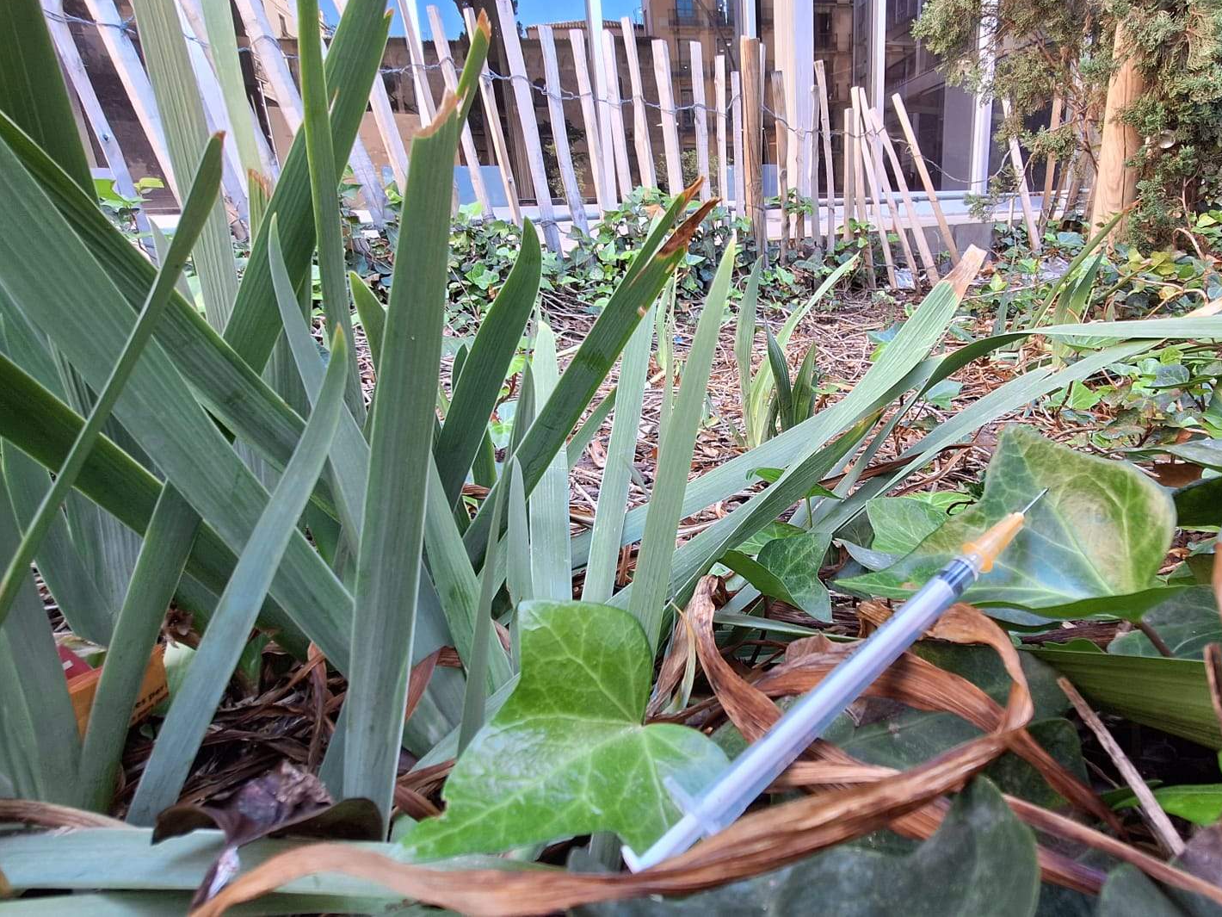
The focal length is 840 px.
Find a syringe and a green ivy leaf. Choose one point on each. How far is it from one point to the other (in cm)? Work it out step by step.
Syringe: at (825, 700), depth ≈ 16.7 cm
Green ivy leaf: at (885, 881), depth ≈ 13.7 cm
Offset in the image plane ≈ 2.1 cm
Depth offset = 16.7 - 13.7 = 3.0 cm
Straight-line distance = √(offset in the image plane² + depth offset²) = √(2.1² + 3.0²) = 3.7 cm
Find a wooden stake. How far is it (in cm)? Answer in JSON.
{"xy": [527, 121], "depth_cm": 189.6}
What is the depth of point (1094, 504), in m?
0.206
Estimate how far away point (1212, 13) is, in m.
1.367
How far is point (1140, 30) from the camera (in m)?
1.455
